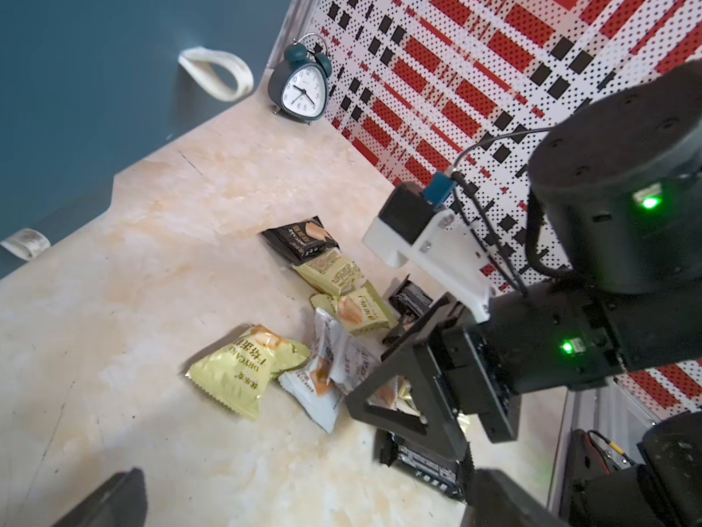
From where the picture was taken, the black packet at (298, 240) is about 14.7 inches away.
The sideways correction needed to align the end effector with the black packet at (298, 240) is 0.3 inches left.
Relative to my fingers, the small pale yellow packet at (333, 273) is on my right.
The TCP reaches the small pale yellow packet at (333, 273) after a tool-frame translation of 1.1 inches right, 2.2 inches down and 10.0 inches forward.
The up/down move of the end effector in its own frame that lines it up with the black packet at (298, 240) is 1.5 inches down.
